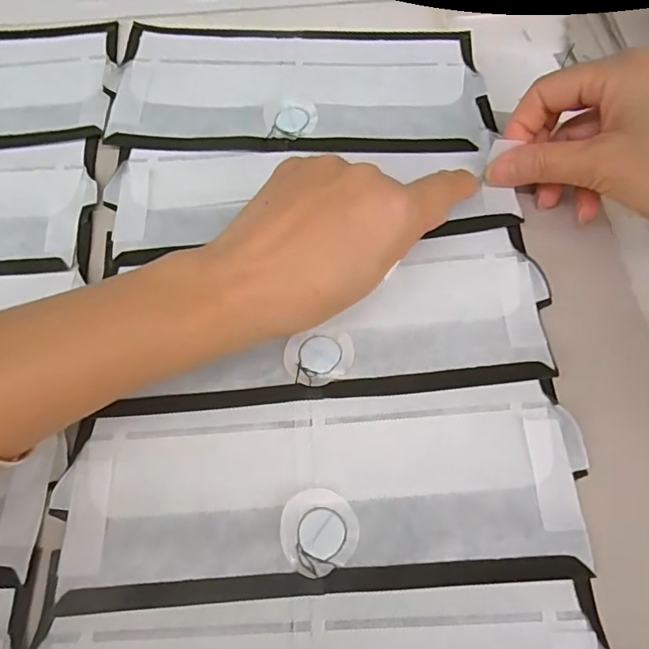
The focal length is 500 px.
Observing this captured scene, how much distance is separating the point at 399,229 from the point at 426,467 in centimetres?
11.3

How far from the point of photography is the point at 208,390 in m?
0.25

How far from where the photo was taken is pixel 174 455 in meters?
0.24

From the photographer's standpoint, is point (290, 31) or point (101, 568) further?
point (290, 31)

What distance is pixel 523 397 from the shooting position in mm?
248

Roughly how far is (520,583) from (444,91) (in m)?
0.28

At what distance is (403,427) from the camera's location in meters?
0.25

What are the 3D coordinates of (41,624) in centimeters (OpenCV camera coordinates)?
(-12.1, 12.9, 21.5)

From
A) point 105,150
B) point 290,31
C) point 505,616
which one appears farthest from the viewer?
point 290,31

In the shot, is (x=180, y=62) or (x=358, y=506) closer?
(x=358, y=506)

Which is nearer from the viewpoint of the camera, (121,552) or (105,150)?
(121,552)

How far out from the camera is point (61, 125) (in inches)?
12.66

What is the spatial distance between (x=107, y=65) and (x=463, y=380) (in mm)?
310

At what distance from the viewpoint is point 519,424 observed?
0.24m

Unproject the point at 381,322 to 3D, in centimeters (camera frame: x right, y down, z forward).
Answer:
(3.1, -0.1, 26.8)

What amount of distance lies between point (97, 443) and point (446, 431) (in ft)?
0.56

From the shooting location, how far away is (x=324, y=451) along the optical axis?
0.24 m

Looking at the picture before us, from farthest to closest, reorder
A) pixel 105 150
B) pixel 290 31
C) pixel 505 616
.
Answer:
pixel 290 31, pixel 105 150, pixel 505 616

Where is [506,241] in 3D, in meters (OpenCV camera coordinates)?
(0.102, -0.047, 0.282)

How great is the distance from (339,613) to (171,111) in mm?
301

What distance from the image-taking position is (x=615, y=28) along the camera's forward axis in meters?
0.37

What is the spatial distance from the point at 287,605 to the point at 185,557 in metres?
0.05

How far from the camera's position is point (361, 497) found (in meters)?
0.23
